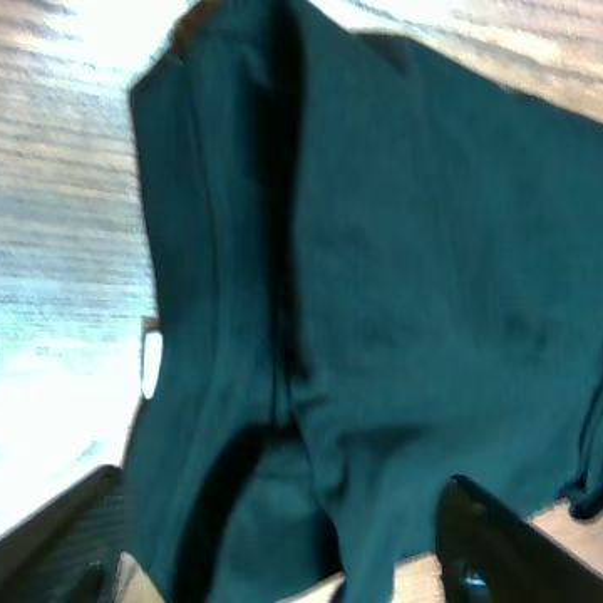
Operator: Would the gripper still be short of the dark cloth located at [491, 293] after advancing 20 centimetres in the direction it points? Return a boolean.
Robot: false
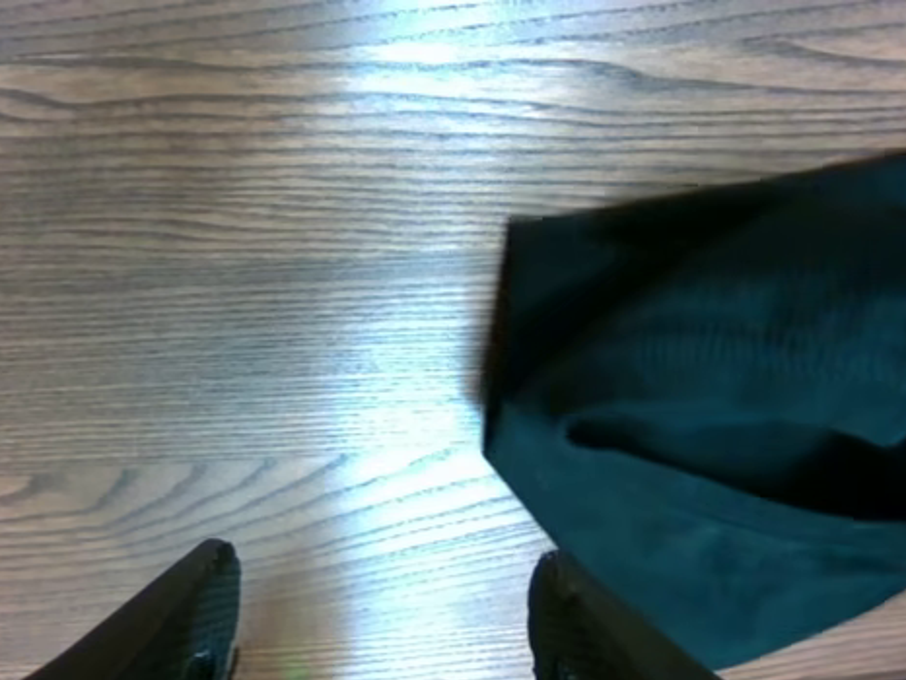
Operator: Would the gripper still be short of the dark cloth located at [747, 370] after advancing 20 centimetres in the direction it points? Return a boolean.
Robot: false
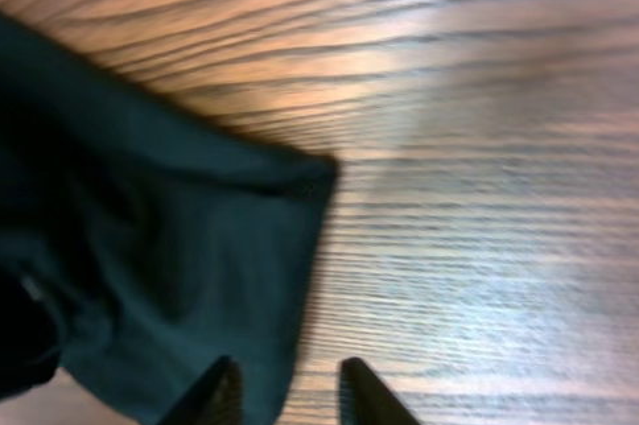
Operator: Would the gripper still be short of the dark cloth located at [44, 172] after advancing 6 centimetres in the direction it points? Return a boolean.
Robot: true
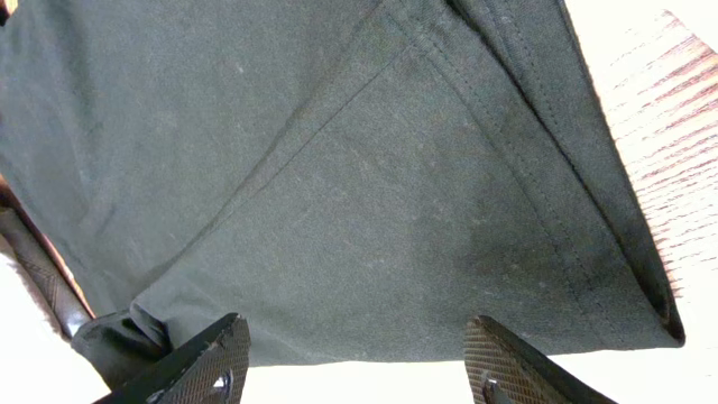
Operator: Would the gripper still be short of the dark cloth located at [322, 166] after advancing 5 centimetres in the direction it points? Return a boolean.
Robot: true
